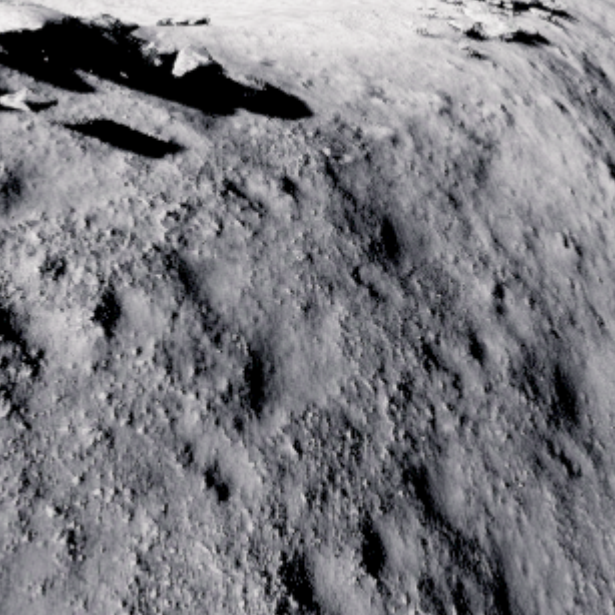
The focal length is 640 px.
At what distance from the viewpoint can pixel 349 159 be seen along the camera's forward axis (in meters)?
12.3

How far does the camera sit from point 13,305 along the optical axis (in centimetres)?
766

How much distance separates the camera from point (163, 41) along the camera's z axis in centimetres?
1470

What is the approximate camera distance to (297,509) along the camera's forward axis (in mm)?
7634

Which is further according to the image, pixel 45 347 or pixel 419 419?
pixel 419 419

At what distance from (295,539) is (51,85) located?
27.0 feet

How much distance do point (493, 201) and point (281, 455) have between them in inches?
341

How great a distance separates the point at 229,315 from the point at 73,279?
75.4 inches

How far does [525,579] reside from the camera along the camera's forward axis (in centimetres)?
852

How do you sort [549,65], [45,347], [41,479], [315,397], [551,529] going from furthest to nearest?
[549,65] → [551,529] → [315,397] → [45,347] → [41,479]

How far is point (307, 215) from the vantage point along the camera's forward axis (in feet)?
34.7

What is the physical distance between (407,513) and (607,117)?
19.3 metres

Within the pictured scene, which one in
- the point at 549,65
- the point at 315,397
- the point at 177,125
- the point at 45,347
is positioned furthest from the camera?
the point at 549,65

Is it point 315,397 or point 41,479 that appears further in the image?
point 315,397

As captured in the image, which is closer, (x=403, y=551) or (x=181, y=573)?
(x=181, y=573)

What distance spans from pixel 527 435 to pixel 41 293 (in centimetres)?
719

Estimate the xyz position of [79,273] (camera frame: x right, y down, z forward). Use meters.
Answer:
(-2.71, -0.48, 8.24)

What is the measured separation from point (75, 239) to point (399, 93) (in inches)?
411

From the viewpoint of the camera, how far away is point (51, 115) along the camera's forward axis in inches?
406

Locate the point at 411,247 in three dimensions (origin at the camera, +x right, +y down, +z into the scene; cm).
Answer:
(193, -113, 1151)

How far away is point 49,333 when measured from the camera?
7.53 metres

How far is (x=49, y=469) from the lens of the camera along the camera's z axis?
22.0ft

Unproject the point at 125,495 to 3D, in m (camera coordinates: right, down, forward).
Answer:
(-1.72, 1.77, 6.90)
